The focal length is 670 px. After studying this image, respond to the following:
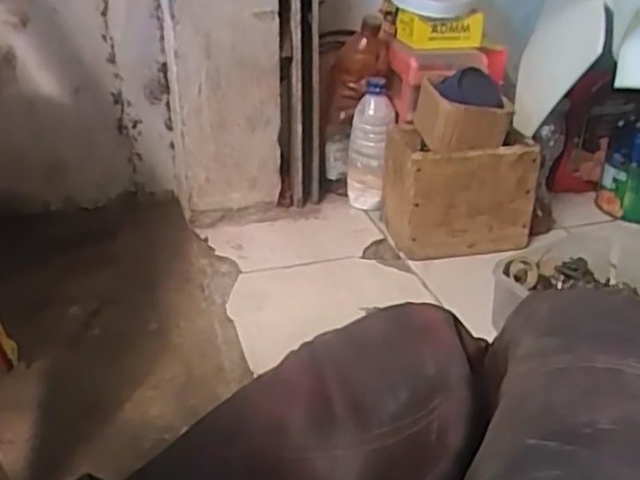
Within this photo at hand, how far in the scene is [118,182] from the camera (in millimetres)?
1119

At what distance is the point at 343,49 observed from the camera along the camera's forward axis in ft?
3.71

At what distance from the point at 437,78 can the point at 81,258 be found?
602 mm

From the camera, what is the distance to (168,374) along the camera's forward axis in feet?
2.59

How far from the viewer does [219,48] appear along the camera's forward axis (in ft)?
3.18

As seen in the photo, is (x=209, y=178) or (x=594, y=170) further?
(x=594, y=170)

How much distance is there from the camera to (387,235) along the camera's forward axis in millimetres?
1081

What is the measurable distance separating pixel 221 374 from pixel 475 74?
57.3 cm

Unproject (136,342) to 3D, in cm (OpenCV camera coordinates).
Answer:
(-22.7, 12.7, 83.7)

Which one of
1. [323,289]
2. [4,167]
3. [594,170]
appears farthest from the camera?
[594,170]

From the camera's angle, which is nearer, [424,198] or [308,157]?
[424,198]

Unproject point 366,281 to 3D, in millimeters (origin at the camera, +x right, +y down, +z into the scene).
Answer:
(67, 60, 963)

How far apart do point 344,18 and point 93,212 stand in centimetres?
52.5

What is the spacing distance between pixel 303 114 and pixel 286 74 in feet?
0.24

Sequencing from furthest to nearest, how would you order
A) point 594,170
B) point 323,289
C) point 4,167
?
point 594,170 → point 4,167 → point 323,289

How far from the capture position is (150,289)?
0.94m

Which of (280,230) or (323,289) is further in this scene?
(280,230)

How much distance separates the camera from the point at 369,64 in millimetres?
1117

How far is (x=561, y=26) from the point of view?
1.03 metres

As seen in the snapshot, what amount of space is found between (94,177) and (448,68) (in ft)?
1.95

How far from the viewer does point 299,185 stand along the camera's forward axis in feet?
3.80

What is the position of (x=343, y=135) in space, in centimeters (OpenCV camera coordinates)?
(4.1, -18.4, 117.1)

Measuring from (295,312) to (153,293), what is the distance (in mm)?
203
